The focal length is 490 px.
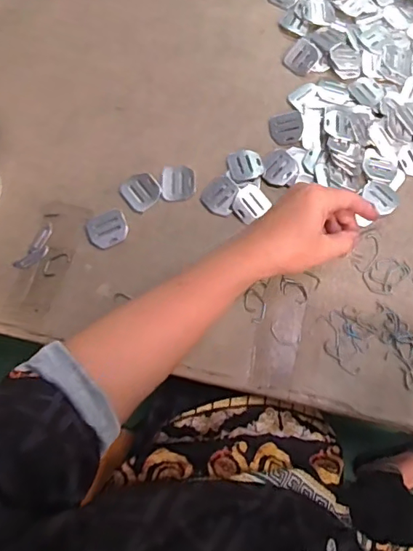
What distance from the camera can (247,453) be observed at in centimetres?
52.9

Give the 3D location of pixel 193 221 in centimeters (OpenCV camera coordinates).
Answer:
(-1.2, -6.0, 54.1)

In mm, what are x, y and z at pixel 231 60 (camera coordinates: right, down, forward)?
(30, -261, 568)

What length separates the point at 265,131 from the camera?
21.87 inches

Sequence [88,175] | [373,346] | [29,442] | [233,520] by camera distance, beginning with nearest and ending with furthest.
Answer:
1. [29,442]
2. [233,520]
3. [373,346]
4. [88,175]

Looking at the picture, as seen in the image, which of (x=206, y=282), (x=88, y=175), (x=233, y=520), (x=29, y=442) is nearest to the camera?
(x=29, y=442)

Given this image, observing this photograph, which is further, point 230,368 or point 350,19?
point 350,19

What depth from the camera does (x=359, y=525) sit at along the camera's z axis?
0.58 m

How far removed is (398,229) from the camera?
0.52m

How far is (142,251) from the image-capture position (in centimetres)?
54.1

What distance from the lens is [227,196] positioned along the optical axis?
53.9 centimetres

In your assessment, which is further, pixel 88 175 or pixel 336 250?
pixel 88 175

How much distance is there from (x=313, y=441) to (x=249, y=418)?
8.0cm

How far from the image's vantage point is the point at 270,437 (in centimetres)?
54.6

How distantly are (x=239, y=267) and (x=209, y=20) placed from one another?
362mm

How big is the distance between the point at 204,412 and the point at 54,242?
0.24 metres

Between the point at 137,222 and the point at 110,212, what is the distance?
3.2cm

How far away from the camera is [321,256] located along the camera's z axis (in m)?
0.41

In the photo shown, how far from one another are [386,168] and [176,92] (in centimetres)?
26.2

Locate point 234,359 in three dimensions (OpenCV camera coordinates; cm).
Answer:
(3.1, 8.0, 51.6)

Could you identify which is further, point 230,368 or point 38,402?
point 230,368

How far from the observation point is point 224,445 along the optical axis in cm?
53.6

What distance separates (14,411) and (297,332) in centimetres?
26.5
